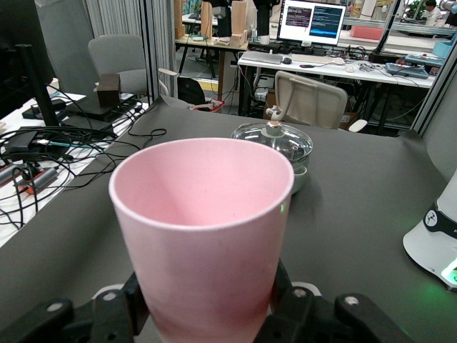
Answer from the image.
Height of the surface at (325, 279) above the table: 0 mm
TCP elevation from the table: 378 mm
